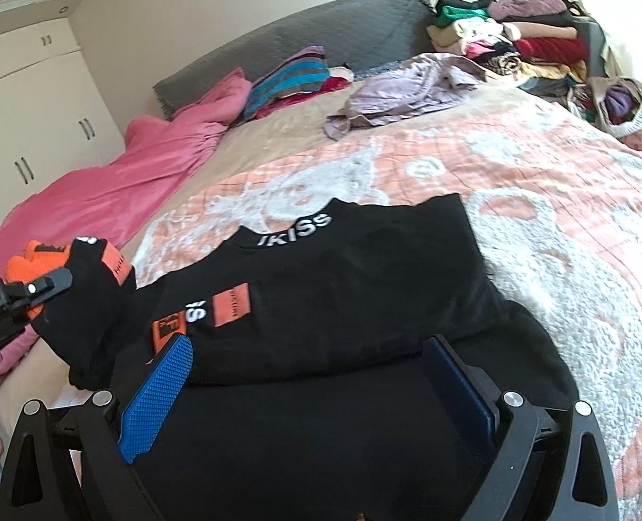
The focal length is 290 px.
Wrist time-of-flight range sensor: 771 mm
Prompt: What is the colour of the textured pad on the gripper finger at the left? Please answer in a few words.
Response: Bright blue

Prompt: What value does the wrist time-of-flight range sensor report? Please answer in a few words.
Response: 771 mm

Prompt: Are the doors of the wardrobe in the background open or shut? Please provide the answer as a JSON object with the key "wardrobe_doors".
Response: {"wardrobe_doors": "shut"}

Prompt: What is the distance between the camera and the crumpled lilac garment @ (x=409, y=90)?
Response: 646mm

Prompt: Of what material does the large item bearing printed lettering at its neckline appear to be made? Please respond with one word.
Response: Fabric

